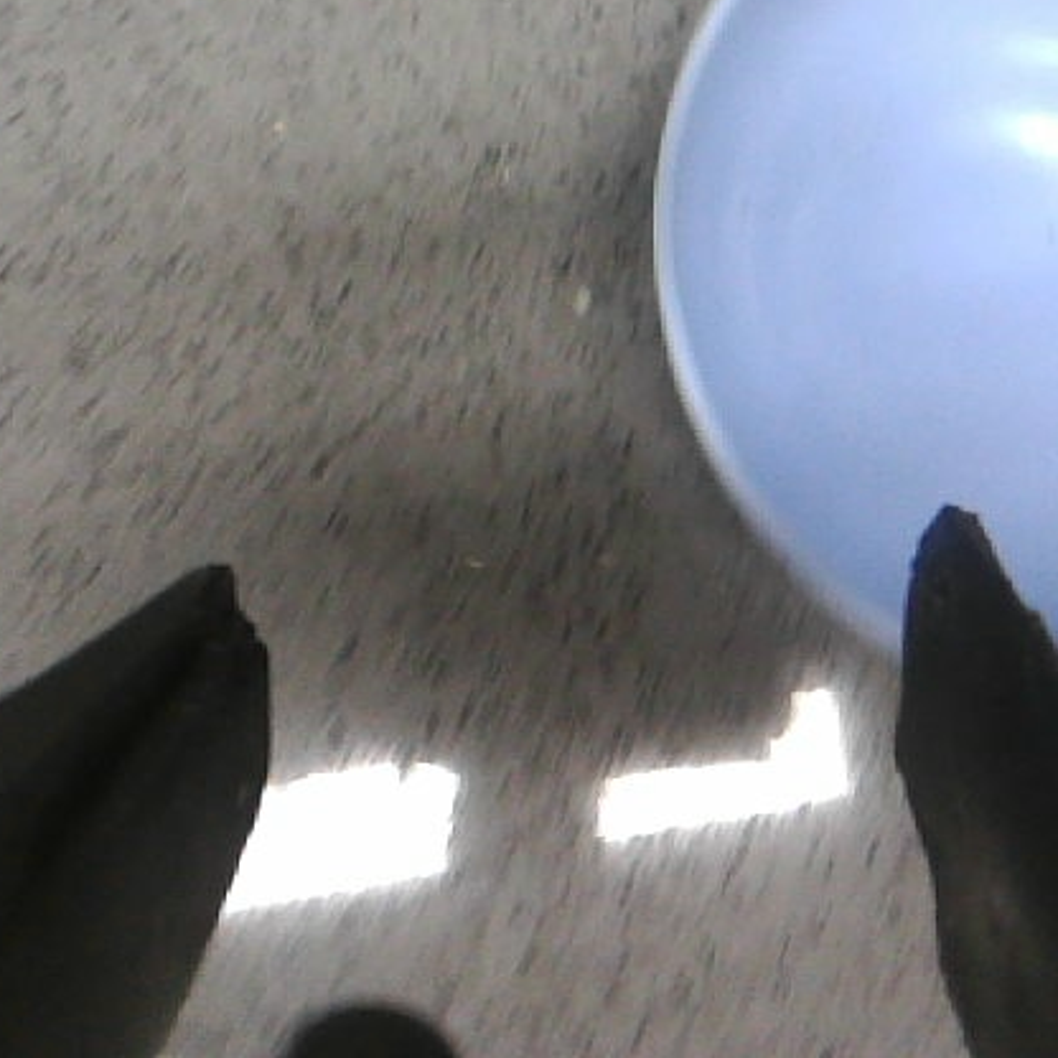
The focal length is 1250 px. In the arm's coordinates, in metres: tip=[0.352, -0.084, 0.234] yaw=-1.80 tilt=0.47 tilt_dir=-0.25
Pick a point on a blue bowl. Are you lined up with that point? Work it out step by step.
Blue bowl: at (1046, 161)
Where the gripper would land: (586, 645)
Offset right in the picture ≈ 0.082 m
Offset up in the picture ≈ 0.092 m
Picture right, in the arm's axes = (cos(yaw), sin(yaw)) = (cos(-1.80), sin(-1.80)) = (-0.227, -0.974)
Picture up, in the arm's axes = (-sin(yaw), cos(yaw)) = (0.974, -0.227)
Move = offset right · picture right + offset up · picture up = 0.082 · (-0.227, -0.974) + 0.092 · (0.974, -0.227) = (0.071, -0.101) m
New position = tip + move = (0.352, -0.084) + (0.071, -0.101) = (0.423, -0.185) m
Distance to move = √(0.071² + (-0.101)²) = 0.123 m
Lined up (within 0.02 m)? 0.123 ≥ 0.02, so no
